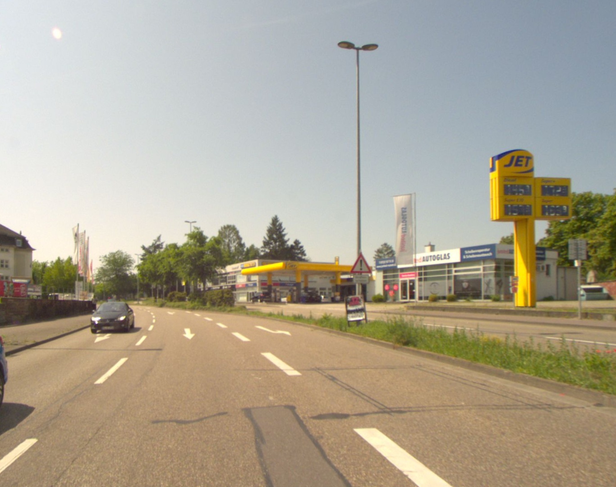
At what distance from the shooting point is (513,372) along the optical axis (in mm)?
7943

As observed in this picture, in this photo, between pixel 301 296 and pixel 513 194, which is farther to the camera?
pixel 301 296

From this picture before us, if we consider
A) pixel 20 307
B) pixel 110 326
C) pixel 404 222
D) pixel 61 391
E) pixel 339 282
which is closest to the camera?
pixel 61 391

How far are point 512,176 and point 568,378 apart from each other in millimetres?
18312

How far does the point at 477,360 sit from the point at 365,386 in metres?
2.78

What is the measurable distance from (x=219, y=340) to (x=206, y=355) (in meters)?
3.90

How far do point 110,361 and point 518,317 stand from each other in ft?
65.9

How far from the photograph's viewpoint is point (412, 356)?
10.4m

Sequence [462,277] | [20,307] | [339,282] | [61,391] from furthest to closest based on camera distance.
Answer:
[339,282]
[462,277]
[20,307]
[61,391]

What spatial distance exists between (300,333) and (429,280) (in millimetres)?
28088

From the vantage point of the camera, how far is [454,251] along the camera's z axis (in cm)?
4024

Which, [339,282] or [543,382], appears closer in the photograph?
[543,382]

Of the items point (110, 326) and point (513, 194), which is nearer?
point (110, 326)

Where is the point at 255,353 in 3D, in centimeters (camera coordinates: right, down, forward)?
(-151, 306, 1119)

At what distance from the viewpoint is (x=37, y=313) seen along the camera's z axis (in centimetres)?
2196

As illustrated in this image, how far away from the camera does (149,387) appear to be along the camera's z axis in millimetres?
6818

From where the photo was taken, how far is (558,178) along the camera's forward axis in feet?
80.5

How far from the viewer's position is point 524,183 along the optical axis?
79.6 ft

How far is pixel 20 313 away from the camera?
19.9 m

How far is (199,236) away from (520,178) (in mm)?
27413

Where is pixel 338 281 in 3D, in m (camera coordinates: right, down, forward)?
(3.74, 5.63, 61.50)

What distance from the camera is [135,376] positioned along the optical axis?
7.81 meters

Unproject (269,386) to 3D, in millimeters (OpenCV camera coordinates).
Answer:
(-713, 2561, 7183)
